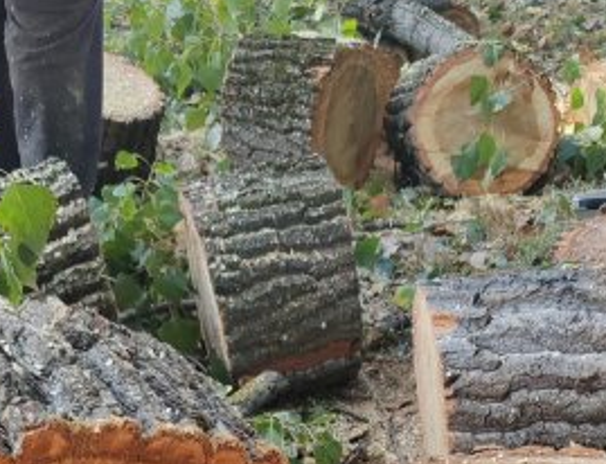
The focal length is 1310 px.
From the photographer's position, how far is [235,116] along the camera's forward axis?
457 cm

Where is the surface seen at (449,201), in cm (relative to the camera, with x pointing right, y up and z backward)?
(54, 11, -480)

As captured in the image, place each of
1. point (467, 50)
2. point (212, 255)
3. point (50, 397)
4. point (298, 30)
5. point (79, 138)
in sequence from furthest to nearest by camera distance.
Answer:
point (298, 30) > point (467, 50) > point (79, 138) > point (212, 255) > point (50, 397)

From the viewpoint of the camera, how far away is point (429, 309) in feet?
8.98

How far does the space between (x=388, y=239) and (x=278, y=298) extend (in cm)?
116

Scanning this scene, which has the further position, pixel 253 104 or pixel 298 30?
pixel 298 30

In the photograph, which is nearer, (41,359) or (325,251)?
(41,359)

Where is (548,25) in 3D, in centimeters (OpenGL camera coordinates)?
(133, 111, -709)

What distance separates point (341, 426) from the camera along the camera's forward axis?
3357mm

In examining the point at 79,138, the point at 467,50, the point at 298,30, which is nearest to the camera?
the point at 79,138

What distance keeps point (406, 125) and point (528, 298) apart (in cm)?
216

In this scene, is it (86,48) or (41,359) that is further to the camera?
(86,48)

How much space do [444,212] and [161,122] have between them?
1.18 meters

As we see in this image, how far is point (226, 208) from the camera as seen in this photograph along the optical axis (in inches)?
135

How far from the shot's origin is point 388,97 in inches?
199

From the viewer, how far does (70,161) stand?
392cm

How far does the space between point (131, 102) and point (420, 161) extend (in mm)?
1069

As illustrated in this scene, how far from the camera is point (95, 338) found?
192 centimetres

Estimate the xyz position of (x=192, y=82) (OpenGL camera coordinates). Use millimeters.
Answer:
(-471, 639, -5626)

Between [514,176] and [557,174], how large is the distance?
23 cm

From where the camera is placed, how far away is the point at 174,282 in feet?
11.6

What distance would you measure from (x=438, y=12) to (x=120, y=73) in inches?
73.6

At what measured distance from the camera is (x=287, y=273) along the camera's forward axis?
336 centimetres
